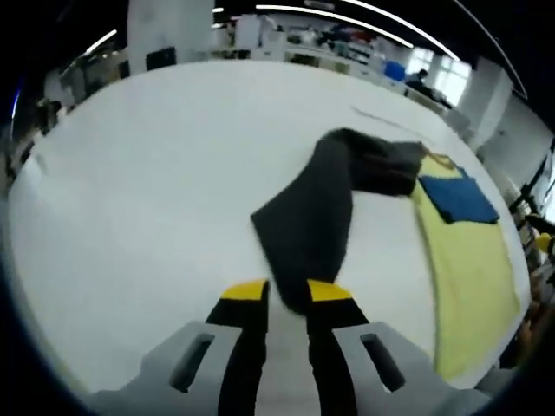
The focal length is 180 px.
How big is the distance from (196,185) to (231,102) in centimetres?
22.9

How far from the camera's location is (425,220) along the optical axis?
0.175 m

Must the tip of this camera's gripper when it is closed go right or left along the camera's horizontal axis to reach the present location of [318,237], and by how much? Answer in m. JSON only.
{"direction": "right", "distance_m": 0.029}

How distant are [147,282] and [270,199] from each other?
128mm

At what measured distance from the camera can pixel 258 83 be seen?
419 mm

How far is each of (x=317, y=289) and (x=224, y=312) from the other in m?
0.050

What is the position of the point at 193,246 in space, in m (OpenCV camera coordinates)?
(-0.071, 0.034, 0.130)

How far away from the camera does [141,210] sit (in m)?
0.141

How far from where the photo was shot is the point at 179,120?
10.10 inches

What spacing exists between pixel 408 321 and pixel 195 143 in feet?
1.002

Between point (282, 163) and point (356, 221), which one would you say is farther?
point (282, 163)

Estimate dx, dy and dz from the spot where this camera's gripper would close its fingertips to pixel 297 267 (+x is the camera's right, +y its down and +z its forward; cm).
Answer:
(1.2, -0.4, 0.3)

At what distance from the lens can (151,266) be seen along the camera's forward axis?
0.111m

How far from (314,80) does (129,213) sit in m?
0.638

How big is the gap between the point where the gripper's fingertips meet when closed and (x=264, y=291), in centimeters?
3.3

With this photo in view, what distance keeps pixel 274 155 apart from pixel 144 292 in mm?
193

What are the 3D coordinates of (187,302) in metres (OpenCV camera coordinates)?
(-0.067, 0.069, 0.102)

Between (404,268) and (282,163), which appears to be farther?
(282,163)

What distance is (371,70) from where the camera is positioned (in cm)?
159.8

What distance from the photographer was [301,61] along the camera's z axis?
359.0cm

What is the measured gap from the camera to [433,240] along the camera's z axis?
0.158 metres

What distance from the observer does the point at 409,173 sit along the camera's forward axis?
0.217 m

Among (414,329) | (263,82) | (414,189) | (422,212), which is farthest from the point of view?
(263,82)

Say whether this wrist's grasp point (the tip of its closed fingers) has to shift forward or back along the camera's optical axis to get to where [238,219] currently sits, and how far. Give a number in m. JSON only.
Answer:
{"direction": "forward", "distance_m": 0.027}

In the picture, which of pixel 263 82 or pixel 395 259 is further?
pixel 263 82

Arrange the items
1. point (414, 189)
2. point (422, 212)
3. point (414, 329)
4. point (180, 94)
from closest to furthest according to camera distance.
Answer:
point (414, 329), point (422, 212), point (414, 189), point (180, 94)

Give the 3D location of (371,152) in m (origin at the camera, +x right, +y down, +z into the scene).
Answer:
(0.116, -0.067, 0.219)
